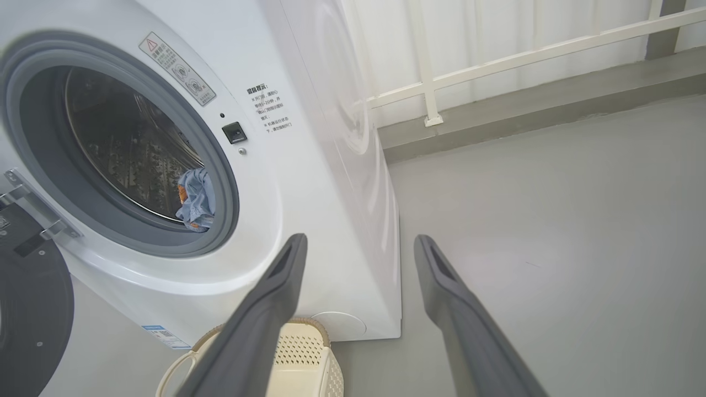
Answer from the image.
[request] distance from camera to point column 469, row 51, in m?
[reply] ~1.038 m.
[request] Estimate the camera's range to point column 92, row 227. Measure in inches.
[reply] ~17.9 in.
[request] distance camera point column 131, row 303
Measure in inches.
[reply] ~22.4 in.
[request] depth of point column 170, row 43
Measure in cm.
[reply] ~26.6 cm.
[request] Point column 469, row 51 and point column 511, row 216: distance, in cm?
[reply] ~72.6 cm.
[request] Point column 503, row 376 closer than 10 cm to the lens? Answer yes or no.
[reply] Yes.
